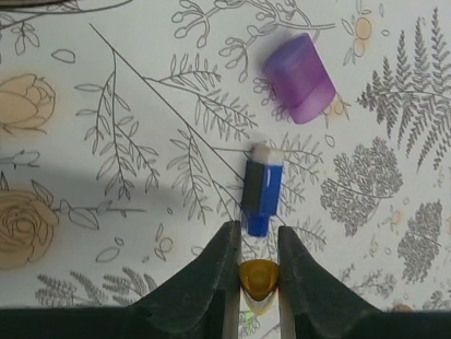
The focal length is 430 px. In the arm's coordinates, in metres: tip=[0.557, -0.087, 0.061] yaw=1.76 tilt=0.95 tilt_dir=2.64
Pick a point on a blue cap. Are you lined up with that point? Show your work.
Blue cap: pixel (263, 189)
Spot straight below the gripper: (197, 211)
Offset right in the image: about 0.026 m
Offset up in the image: about 0.007 m
Image right, in the arm's axes = (cos(yaw), sin(yaw)) = (cos(1.76), sin(1.76)) = (-0.188, 0.982)
Image up, in the arm's axes = (-sin(yaw), cos(yaw)) = (-0.982, -0.188)
Move = offset right * image right + offset up * image up = 0.026 * (-0.188, 0.982) + 0.007 * (-0.982, -0.188) = (-0.012, 0.024) m
Target = tip + move = (0.557, -0.087) + (-0.012, 0.024) = (0.545, -0.063) m
Length of the move = sqrt((-0.012)^2 + 0.024^2) = 0.027 m
Lined up (within 0.02 m)? 0.027 >= 0.02, so no
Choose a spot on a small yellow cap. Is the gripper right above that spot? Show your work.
Small yellow cap: pixel (258, 280)
Spot straight below the gripper: (197, 211)
Offset right in the image: about -0.020 m, ignoring height (the point only appears right of the landing spot because of the viewpoint)
Offset up in the image: about -0.003 m
Image right, in the arm's axes = (cos(yaw), sin(yaw)) = (cos(1.76), sin(1.76)) = (-0.188, 0.982)
Image up, in the arm's axes = (-sin(yaw), cos(yaw)) = (-0.982, -0.188)
Move = offset right * image right + offset up * image up = -0.020 * (-0.188, 0.982) + (-0.003) * (-0.982, -0.188) = (0.007, -0.019) m
Target = tip + move = (0.557, -0.087) + (0.007, -0.019) = (0.564, -0.106) m
Length of the move = sqrt(0.007^2 + (-0.019)^2) = 0.02025 m
Lined up (within 0.02 m)? 0.02025 >= 0.02, so no
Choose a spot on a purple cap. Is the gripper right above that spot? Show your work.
Purple cap: pixel (300, 78)
Spot straight below the gripper: (197, 211)
Offset right in the image: about 0.042 m
Offset up in the image: about 0.054 m
Image right, in the arm's axes = (cos(yaw), sin(yaw)) = (cos(1.76), sin(1.76)) = (-0.188, 0.982)
Image up, in the arm's axes = (-sin(yaw), cos(yaw)) = (-0.982, -0.188)
Move = offset right * image right + offset up * image up = 0.042 * (-0.188, 0.982) + 0.054 * (-0.982, -0.188) = (-0.061, 0.031) m
Target = tip + move = (0.557, -0.087) + (-0.061, 0.031) = (0.496, -0.056) m
Length of the move = sqrt((-0.061)^2 + 0.031^2) = 0.068 m
Lined up (within 0.02 m)? 0.068 >= 0.02, so no
